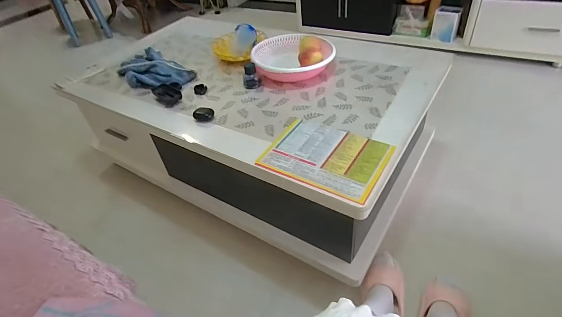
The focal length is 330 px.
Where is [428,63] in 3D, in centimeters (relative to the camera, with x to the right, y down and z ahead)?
(46.4, -29.9, 103.4)

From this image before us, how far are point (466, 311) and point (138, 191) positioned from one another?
1.062 meters

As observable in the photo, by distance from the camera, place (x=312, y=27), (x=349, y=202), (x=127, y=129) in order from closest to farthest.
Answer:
(x=349, y=202) → (x=127, y=129) → (x=312, y=27)

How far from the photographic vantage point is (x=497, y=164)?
1118mm

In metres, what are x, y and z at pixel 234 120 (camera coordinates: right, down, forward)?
(-0.128, -0.104, 0.904)

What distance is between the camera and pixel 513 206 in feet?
3.394

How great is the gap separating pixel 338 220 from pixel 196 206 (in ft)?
1.787

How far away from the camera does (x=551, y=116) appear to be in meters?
1.249

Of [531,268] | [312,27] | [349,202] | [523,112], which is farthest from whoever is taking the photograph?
[312,27]

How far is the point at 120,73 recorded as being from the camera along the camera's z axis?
3.855 feet

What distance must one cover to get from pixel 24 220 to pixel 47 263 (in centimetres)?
22.4

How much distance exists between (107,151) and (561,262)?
154.3cm

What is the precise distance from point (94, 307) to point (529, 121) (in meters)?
1.486

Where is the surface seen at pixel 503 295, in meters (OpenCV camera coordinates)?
(0.641, 0.393, 0.947)

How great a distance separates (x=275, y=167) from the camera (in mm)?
743

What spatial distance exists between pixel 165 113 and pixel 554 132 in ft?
4.425

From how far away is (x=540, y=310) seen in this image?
34.76 inches

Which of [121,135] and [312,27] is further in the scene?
[312,27]

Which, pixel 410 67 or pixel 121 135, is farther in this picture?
pixel 121 135

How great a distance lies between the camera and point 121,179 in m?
1.198

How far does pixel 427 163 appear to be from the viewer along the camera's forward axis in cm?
121.9

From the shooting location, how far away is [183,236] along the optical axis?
1.108 m

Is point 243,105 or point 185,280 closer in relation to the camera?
point 243,105
